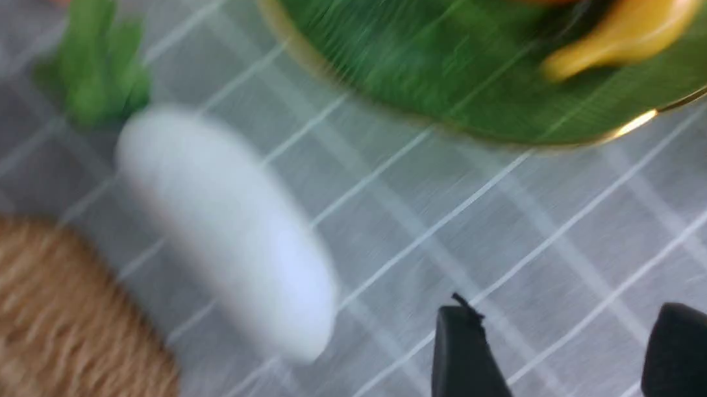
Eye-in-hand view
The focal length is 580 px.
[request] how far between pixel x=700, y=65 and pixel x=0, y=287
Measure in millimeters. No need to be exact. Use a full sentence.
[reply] Measured in 3D, the distance from pixel x=700, y=65 to pixel x=0, y=287 is 294 millimetres.
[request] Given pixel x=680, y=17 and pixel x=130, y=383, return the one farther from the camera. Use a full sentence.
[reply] Seen from the camera, of pixel x=680, y=17 and pixel x=130, y=383 the further one is pixel x=680, y=17.
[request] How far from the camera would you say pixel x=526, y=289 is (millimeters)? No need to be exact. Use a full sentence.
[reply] Seen from the camera, pixel x=526, y=289 lies at a depth of 286 millimetres.
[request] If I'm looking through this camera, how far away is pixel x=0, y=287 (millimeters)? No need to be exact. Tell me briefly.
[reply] The picture puts pixel x=0, y=287 at a depth of 189 millimetres.
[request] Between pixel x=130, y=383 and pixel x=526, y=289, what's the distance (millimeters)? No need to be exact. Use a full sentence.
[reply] In the real scene, pixel x=130, y=383 and pixel x=526, y=289 are separated by 182 millimetres, point to point.
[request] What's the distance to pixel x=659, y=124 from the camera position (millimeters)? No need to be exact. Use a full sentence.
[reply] In this image, the depth of pixel x=659, y=124 is roughly 298 millimetres.
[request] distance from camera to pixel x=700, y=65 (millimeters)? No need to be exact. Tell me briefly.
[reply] Along the camera's viewing axis, pixel x=700, y=65 is 267 millimetres out.
